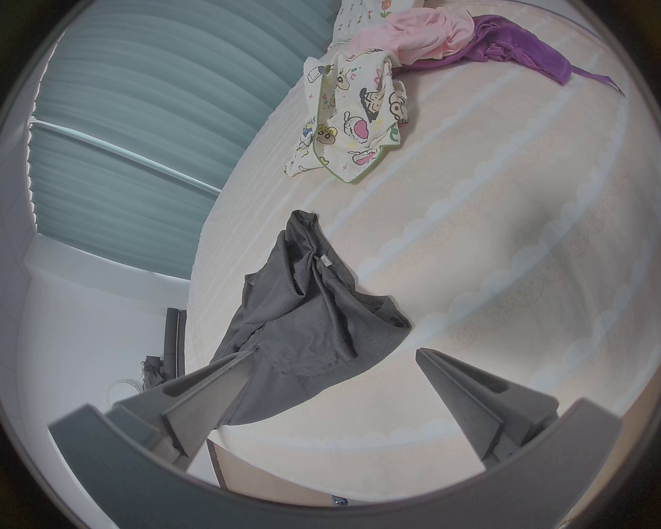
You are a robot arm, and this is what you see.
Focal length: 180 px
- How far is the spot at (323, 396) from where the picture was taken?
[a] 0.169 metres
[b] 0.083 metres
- [a]
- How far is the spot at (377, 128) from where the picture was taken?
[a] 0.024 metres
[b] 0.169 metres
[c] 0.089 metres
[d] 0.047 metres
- [b]
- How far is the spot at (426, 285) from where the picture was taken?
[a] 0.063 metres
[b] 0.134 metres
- [b]
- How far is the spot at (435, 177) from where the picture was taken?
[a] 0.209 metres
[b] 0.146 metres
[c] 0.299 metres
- [b]
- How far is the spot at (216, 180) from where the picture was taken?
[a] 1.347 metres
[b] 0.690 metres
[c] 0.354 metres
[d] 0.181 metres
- [a]
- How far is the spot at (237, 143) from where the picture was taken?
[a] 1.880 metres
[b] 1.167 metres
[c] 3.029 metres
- [b]
